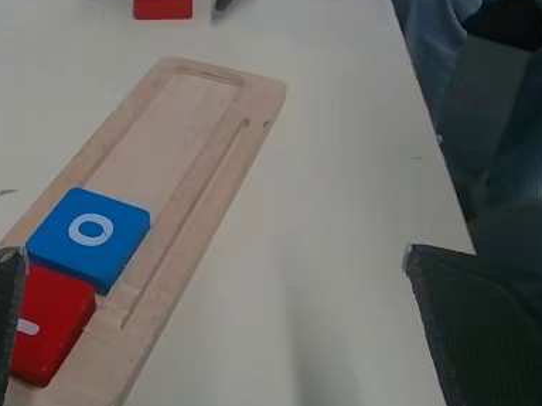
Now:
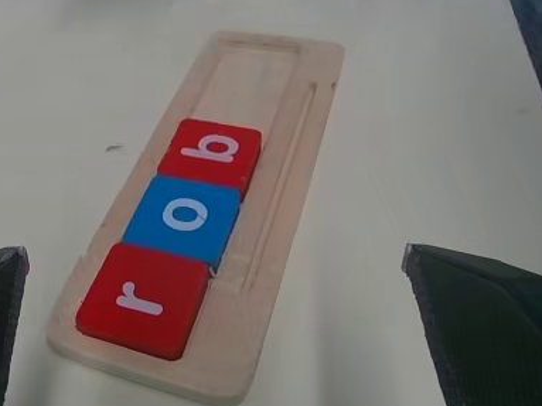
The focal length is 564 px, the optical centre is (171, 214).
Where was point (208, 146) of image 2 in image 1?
moved
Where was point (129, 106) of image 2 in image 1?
[29, 141]
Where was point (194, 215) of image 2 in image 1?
moved
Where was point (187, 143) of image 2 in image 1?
moved
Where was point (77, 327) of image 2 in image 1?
out of view
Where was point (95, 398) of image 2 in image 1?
out of view
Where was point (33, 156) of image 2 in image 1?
out of view
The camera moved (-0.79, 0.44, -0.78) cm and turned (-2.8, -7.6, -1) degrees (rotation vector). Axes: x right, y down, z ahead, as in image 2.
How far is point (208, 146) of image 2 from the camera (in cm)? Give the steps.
Match in image 1: it moved, so can't triangulate
Depth by eye ≈ 19.6 cm
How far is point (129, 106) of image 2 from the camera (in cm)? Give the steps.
Match in image 1: (29, 141)
Lens distortion: small
With the camera's turn undone = (29, 141) rotated by (2.8, 7.6, 1) degrees = (107, 113)
Shift in x = 107 - 129 = -22 px
Pixels from centre = 107 - 171 = -64 px
Depth = (focal length · move right - pixels from centre · move ahead) / shift = (564 · (-0.79) - (-64) · (-0.78)) / (-22) = (-445.56 - 49.92) / (-22) = -495.48 / (-22) = 22.5 cm
